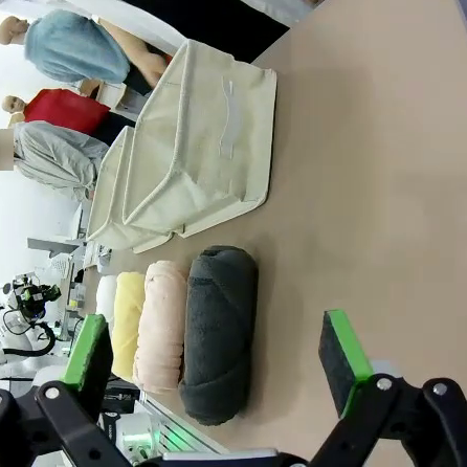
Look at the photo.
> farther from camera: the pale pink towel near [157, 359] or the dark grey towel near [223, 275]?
That's the pale pink towel.
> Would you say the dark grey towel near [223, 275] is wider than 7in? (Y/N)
N
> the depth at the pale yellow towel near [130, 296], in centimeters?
That's 73.8cm.
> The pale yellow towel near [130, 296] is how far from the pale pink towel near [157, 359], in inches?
About 8.2in, straight-line.
